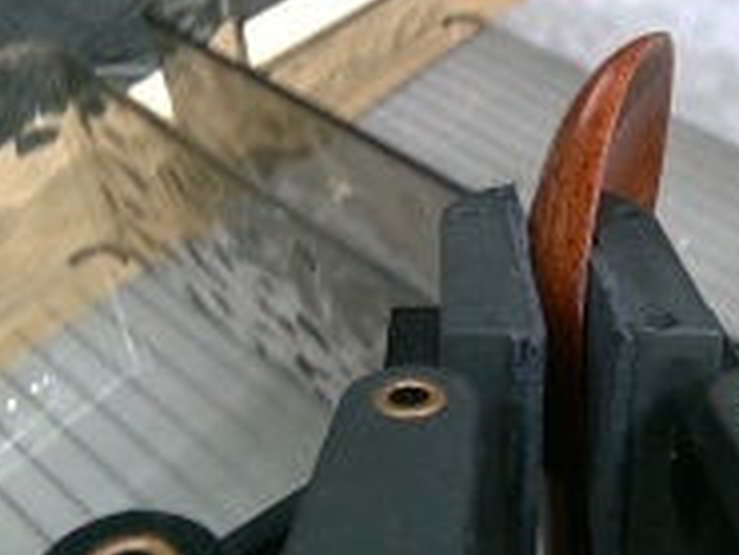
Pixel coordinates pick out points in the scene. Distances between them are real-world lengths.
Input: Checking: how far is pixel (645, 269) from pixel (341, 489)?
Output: approximately 4.0 cm
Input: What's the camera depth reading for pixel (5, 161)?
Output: approximately 23.8 cm
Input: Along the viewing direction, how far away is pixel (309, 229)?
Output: approximately 18.7 cm
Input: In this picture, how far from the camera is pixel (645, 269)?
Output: approximately 8.5 cm
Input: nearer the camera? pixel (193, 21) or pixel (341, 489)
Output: pixel (341, 489)
